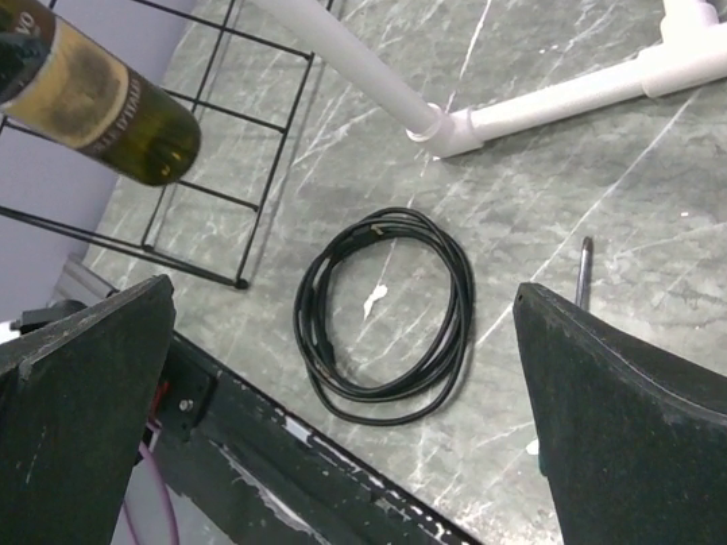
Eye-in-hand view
**Question:** Is the wine bottle at pixel (99, 105) less than 10 centimeters from the gripper's fingertips?
**Answer:** no

